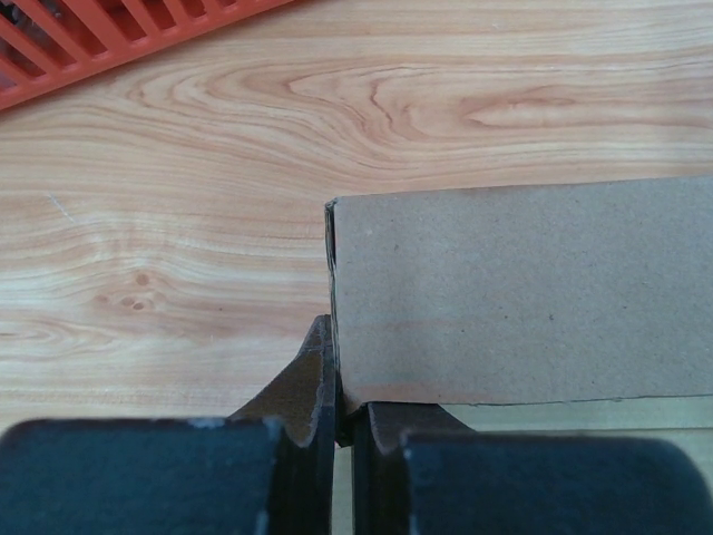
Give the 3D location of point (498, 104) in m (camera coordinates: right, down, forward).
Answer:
(0.063, -0.072, 0.214)

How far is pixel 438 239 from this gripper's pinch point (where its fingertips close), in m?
0.059

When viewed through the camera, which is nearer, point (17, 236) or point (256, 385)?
point (256, 385)

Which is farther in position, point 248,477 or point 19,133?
point 19,133

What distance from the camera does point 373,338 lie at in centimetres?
9.2

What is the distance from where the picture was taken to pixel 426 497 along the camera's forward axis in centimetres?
3.1

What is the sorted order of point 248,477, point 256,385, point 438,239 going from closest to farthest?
1. point 248,477
2. point 438,239
3. point 256,385

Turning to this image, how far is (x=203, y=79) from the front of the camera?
227mm

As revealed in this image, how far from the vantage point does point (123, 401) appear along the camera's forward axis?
0.189 metres

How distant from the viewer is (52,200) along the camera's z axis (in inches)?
8.48

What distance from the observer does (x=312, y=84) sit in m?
0.223

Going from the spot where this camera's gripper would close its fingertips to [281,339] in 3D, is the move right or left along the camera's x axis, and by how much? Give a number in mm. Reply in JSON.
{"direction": "left", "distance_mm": 26}

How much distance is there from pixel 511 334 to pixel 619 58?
18.9cm

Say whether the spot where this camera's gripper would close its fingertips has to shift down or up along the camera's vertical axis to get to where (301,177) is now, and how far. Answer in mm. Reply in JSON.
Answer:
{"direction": "up", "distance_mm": 58}

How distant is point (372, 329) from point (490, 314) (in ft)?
0.074

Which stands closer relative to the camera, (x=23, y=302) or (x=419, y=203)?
(x=419, y=203)

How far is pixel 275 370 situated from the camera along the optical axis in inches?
7.43

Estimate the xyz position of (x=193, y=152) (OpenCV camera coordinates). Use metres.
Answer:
(-0.074, -0.052, 0.217)

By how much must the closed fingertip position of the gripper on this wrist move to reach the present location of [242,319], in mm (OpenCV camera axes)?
(-43, 2, 46)

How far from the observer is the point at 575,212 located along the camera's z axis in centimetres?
9.8

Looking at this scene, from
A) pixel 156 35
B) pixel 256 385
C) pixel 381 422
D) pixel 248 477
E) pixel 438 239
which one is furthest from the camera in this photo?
pixel 156 35

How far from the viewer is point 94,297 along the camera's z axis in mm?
202

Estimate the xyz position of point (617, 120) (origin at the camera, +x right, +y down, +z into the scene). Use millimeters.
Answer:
(113, -63, 208)

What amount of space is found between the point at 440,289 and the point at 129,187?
0.173 meters

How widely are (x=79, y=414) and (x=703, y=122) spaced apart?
286mm

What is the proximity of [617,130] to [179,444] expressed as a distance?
8.89 inches

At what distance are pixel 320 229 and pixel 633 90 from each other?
15.0 cm
